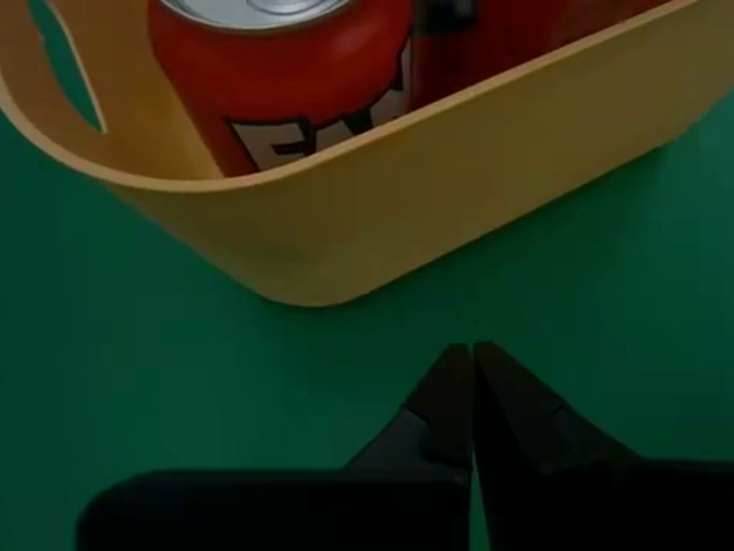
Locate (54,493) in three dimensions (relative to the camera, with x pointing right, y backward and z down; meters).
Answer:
(-0.113, -0.189, 0.079)

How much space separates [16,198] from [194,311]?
107 millimetres

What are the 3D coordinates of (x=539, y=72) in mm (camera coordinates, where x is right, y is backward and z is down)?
(35, -99, -41)

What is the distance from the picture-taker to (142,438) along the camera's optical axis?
0.194 m

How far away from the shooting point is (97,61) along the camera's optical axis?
0.172m

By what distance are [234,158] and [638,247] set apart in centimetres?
17.6

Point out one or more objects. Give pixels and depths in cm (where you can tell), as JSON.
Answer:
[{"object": "green desk", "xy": [711, 306], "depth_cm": 20.0}, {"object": "red-orange cylindrical soda can", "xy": [283, 77], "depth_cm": 11.1}, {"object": "yellow plastic bin", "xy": [421, 182]}]

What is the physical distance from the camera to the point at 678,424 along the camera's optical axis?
0.598 feet

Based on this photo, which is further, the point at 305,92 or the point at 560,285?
the point at 560,285

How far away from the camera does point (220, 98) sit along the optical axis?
0.116 meters

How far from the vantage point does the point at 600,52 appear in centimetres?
10.2

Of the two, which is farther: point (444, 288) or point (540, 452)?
point (444, 288)

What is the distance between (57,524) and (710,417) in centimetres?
24.6

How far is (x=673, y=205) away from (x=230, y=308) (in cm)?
20.5

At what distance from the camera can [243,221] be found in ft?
0.358

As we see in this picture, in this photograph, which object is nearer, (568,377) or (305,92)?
(305,92)

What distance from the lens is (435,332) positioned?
203 millimetres

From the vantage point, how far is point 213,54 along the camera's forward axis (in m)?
0.111
